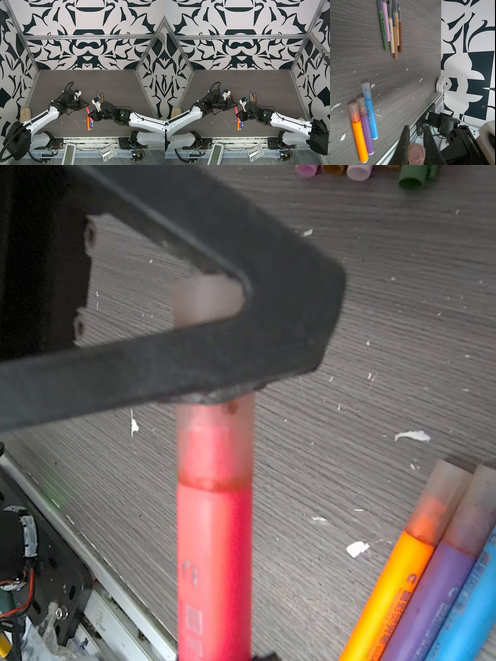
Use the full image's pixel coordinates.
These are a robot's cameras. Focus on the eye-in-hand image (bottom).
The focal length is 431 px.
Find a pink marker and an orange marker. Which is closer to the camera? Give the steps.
Pink marker: pixel (216, 557), depth ~ 8.0 cm
Orange marker: pixel (377, 616), depth ~ 20.3 cm
Comparison: 8.0 < 20.3
Closer: pink marker
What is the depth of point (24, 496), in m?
0.417
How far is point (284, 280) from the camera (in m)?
0.066
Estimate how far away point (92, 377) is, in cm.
7.0
